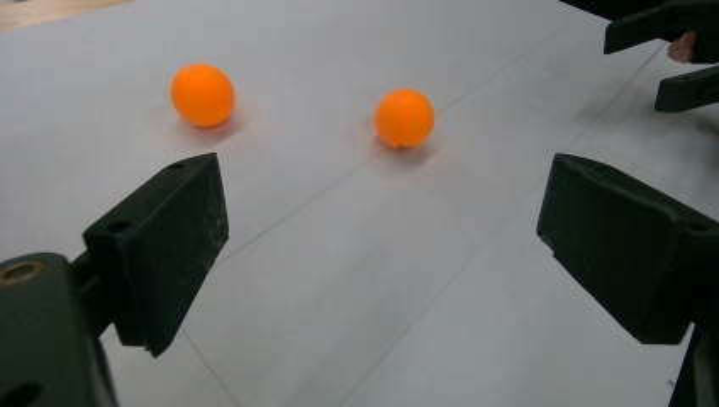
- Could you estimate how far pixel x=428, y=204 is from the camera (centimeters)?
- 23.2 cm
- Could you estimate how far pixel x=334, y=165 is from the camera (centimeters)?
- 24.5 cm
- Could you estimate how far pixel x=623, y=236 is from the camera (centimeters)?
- 7.2 cm
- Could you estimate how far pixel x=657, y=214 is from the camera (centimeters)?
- 6.5 cm
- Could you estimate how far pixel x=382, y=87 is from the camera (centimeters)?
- 30.9 cm
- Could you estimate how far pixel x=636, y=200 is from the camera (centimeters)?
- 6.9 cm
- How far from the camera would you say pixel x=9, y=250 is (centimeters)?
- 18.3 cm
